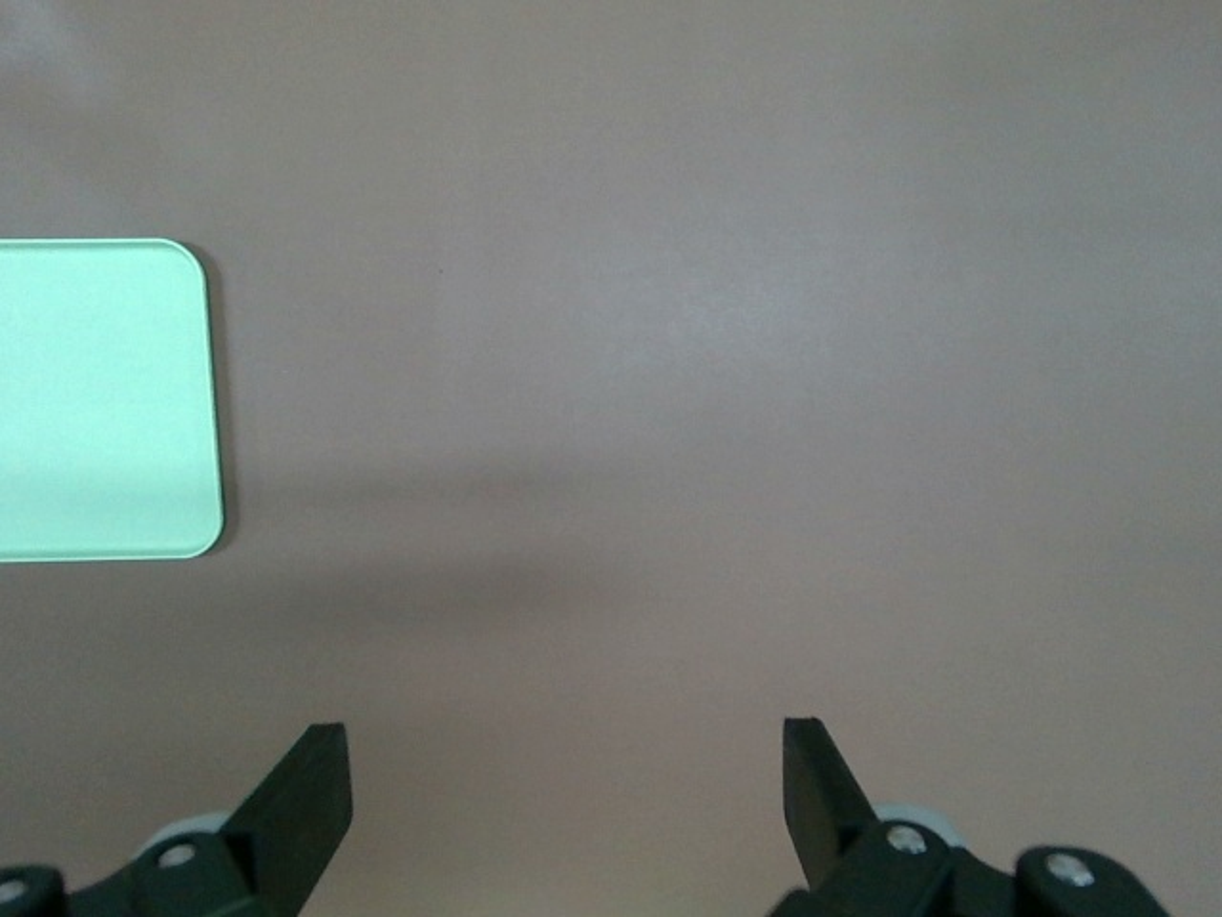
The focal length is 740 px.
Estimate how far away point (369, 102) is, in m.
0.594
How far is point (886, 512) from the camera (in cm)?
64.4
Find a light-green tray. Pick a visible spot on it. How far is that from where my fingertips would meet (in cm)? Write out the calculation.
Where the fingertips would meet: pixel (567, 730), depth ≈ 16.4 cm
Light-green tray: pixel (107, 405), depth ≈ 61.4 cm
Ahead = object depth - fingertip depth = 61.4 - 16.4 = 45.0 cm
Right of the fingertips ≈ -41.5 cm
Down from the fingertips ≈ -10.6 cm
Total distance = √(ahead² + right² + down²) = √(45.0² + (-41.5)² + (-10.6)²) = 62.1 cm
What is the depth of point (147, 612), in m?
0.640
